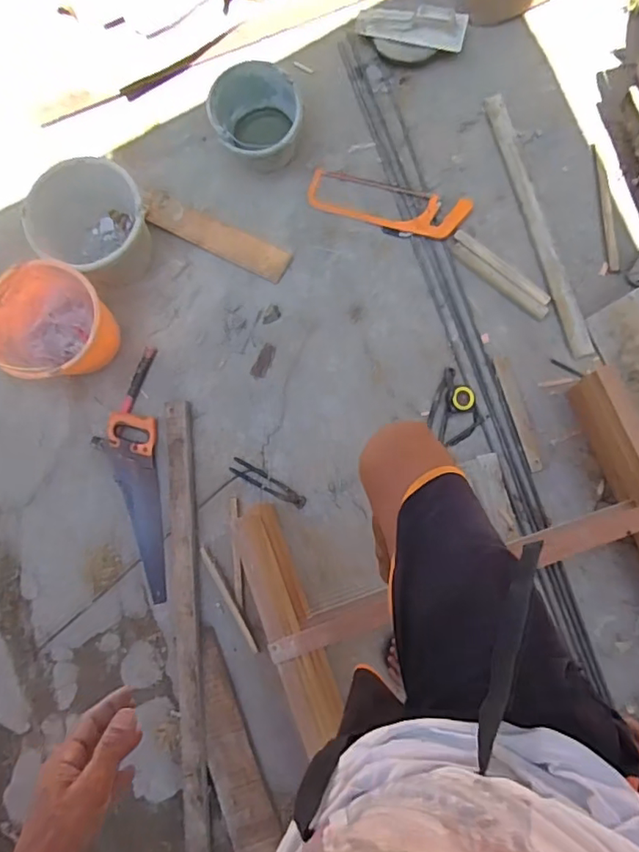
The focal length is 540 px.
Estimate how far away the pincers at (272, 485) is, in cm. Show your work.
Opposite edges: (232, 465), (305, 504)
Physical size ≈ 21.6 cm
Size in the image = √((305 - 232)² + (504 - 465)²) = 83 px
Depth = focal length · physical size / size in the image = 540 · 21.6 / 83 = 140.5 cm
